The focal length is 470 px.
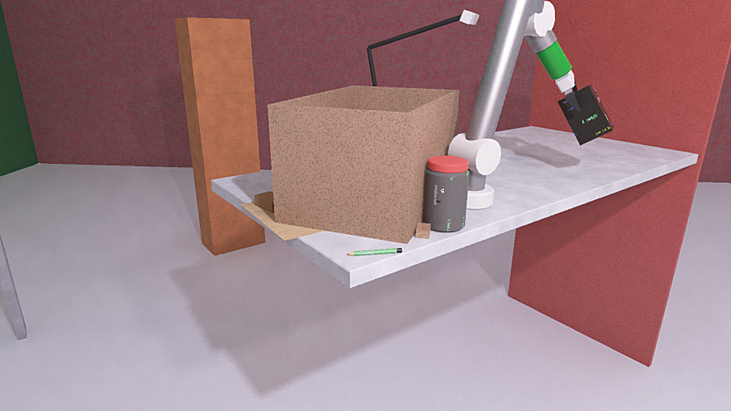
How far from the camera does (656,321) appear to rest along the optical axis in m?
1.64

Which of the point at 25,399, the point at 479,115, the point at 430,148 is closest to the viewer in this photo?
the point at 430,148

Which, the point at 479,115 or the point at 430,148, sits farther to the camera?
the point at 479,115

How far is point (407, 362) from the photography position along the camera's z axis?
1.72 metres

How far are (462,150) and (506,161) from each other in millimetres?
452

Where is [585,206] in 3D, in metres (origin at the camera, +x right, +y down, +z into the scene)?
(0.828, 0.005, 1.770)

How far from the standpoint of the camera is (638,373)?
166.3cm

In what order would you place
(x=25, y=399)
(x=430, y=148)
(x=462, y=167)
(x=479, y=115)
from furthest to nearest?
1. (x=25, y=399)
2. (x=479, y=115)
3. (x=430, y=148)
4. (x=462, y=167)

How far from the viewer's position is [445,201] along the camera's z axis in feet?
2.69

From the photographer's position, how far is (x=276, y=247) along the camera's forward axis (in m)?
2.65

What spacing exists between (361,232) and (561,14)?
1.35m

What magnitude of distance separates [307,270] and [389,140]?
1.73 m

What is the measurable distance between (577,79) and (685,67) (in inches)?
13.60

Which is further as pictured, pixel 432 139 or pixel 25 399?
pixel 25 399

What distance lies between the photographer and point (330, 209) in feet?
2.74

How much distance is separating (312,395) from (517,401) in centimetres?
67.3

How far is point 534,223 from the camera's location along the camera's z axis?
77.38 inches

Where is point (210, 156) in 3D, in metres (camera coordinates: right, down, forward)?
(-0.784, -0.245, 2.371)

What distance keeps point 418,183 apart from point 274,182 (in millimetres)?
262

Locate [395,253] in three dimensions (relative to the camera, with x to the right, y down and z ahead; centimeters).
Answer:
(4.8, 7.8, 76.4)

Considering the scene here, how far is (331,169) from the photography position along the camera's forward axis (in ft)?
2.65

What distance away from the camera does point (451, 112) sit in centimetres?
100.9

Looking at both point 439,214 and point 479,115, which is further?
point 479,115
